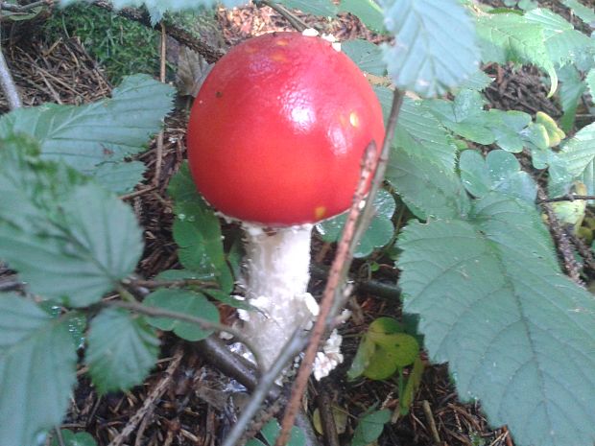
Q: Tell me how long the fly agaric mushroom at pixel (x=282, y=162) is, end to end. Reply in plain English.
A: 11.7cm end to end.
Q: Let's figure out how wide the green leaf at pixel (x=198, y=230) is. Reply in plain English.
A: Probably around 1.9cm.
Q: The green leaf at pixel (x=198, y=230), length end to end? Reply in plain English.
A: I'd put the green leaf at pixel (x=198, y=230) at 5.1cm.
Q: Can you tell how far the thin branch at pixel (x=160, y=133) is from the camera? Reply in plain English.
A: Somewhere near 39.8cm.
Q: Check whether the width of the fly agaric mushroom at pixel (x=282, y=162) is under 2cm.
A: No
